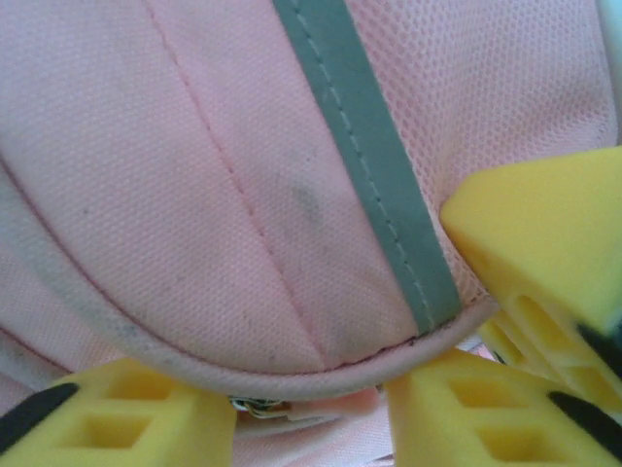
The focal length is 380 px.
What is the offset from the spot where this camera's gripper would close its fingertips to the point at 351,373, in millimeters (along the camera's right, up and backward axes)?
(6, 10, 25)

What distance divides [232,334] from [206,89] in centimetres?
4.0

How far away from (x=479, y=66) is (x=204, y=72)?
1.91 inches

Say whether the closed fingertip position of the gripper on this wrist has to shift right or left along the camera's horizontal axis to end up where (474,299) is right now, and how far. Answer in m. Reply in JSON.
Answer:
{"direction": "right", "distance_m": 0.029}

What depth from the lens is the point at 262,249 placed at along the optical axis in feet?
0.21

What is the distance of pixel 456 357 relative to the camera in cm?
7.5

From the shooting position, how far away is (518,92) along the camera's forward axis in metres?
0.07

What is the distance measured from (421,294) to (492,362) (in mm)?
22

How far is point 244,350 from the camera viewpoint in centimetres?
6.4

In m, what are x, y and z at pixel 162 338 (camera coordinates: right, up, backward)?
(-0.024, -0.017, -0.062)

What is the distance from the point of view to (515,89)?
72mm

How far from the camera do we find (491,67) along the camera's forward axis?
0.229ft

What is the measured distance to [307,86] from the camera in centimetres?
6.0

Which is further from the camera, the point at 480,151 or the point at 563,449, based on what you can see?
the point at 480,151

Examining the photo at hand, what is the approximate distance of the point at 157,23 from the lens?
0.192 feet

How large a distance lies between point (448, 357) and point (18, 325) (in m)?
0.09

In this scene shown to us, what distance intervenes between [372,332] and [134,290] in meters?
0.04

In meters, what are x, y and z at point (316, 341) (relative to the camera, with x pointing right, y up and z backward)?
(0.001, -0.019, -0.067)

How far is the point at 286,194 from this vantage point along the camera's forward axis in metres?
0.06

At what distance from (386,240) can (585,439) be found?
40mm

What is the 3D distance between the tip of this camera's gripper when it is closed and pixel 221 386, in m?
0.04

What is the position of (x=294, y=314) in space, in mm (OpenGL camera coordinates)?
(-2, -14, -66)
